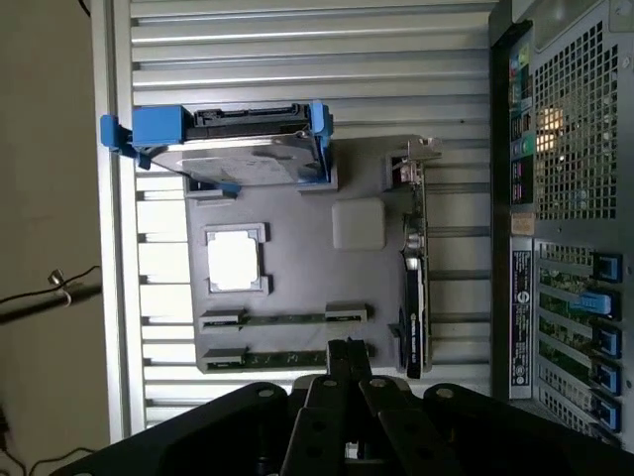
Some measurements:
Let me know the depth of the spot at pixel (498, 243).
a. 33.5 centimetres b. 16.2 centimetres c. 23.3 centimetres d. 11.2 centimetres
a
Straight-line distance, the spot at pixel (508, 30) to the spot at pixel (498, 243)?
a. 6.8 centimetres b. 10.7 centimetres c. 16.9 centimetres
c
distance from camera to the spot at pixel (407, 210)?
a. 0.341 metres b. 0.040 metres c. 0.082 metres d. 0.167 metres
a
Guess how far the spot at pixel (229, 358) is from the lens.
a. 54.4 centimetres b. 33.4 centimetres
b
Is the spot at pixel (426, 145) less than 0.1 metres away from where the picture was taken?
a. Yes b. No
b
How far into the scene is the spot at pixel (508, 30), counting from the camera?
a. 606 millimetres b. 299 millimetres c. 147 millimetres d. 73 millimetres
b
